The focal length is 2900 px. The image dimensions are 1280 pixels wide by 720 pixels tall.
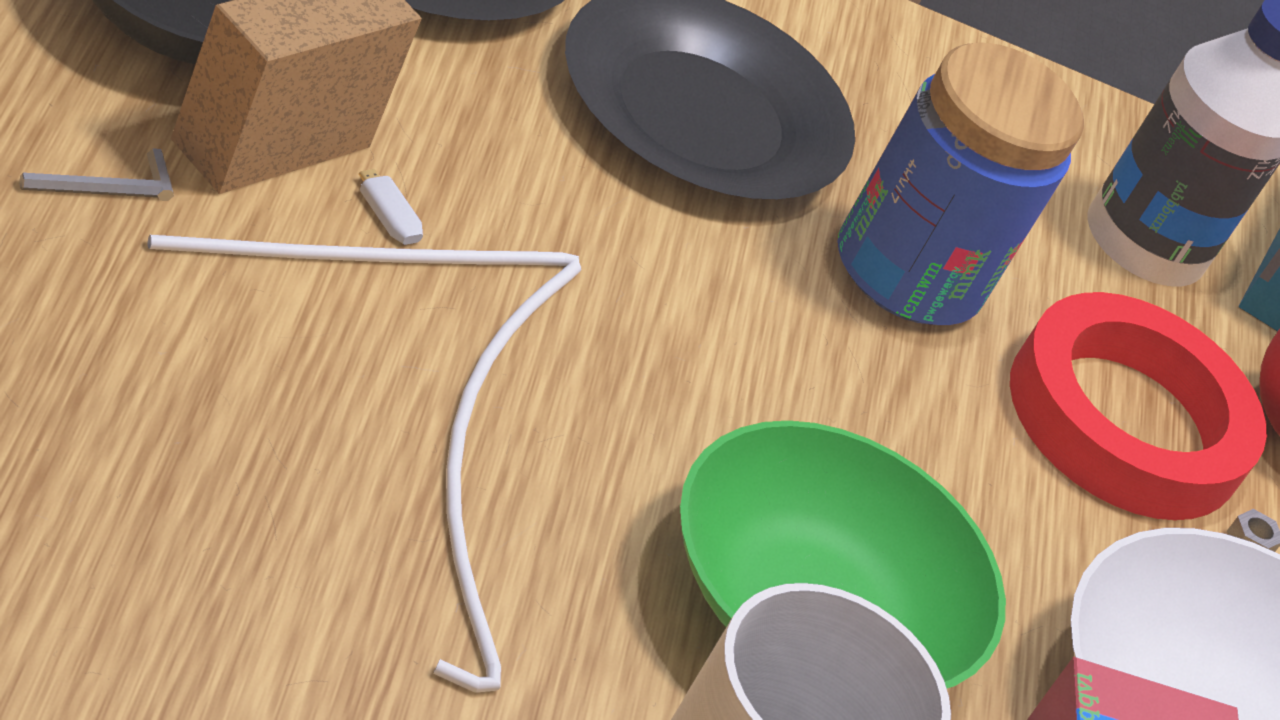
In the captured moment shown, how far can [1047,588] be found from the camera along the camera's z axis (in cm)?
117.7

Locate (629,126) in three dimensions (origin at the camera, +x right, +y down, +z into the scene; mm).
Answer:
(-5, -102, 1270)

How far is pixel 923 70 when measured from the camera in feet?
4.601

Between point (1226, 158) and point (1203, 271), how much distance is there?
0.255 ft

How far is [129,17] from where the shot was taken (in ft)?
3.827

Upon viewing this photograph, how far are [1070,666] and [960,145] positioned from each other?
0.888 ft

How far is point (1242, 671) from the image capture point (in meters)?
1.178

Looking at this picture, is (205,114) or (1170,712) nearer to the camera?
(1170,712)

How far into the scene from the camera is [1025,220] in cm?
122.6

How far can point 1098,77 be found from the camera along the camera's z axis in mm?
2819

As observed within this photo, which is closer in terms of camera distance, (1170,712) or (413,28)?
(1170,712)

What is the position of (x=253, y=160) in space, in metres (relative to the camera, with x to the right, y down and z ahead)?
(-0.154, -0.080, 1.159)

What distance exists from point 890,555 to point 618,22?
30.9cm

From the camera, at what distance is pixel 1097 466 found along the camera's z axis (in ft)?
4.001

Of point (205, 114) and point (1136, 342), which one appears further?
point (1136, 342)

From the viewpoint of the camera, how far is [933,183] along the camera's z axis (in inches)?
47.76

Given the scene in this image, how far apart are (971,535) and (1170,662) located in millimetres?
104
